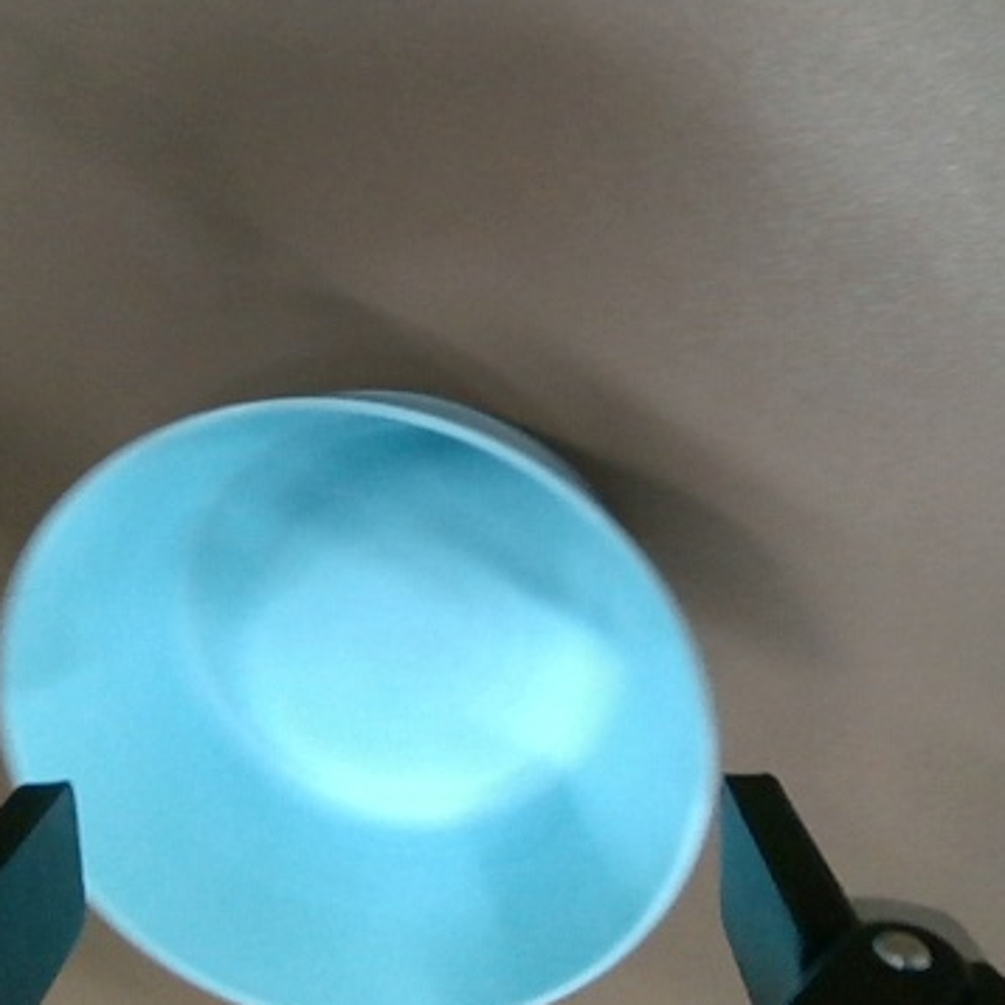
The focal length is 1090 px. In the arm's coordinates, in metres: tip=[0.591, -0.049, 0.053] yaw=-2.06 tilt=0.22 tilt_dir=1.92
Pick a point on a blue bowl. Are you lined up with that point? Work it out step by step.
Blue bowl: pixel (358, 682)
Going straight down, the gripper lands at: (453, 656)
Offset right in the picture ≈ -0.019 m
Offset up in the picture ≈ -0.008 m
Picture right, in the arm's axes = (cos(yaw), sin(yaw)) = (cos(-2.06), sin(-2.06)) = (-0.470, -0.883)
Picture up, in the arm's axes = (-sin(yaw), cos(yaw)) = (0.883, -0.470)
Move = offset right * picture right + offset up * picture up = -0.019 * (-0.470, -0.883) + (-0.008) * (0.883, -0.470) = (0.002, 0.021) m
Goal = tip + move = (0.591, -0.049) + (0.002, 0.021) = (0.593, -0.028) m
Length of the move = sqrt(0.002^2 + 0.021^2) = 0.021 m
Lined up (within 0.02 m)? 0.021 >= 0.02, so no
